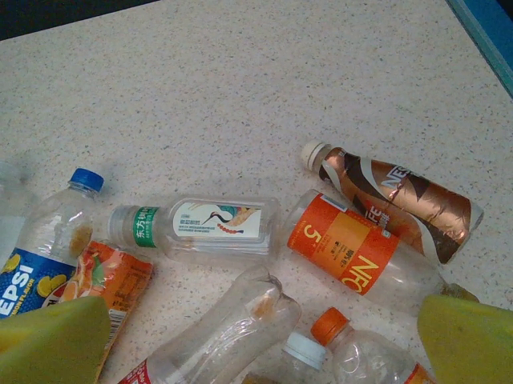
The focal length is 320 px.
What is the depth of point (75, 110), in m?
0.423
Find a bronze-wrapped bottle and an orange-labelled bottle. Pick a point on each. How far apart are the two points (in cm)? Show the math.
Bronze-wrapped bottle: pixel (401, 196), depth: about 25.8 cm
Orange-labelled bottle: pixel (353, 250), depth: about 24.5 cm
Offset across the image: about 6.1 cm
Depth offset = 25.8 - 24.5 = 1.3 cm
Straight-line distance = sqrt(offset across the image^2 + depth offset^2) = sqrt(6.1^2 + 1.3^2) = 6.2 cm
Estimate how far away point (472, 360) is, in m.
0.072
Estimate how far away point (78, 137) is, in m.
0.404
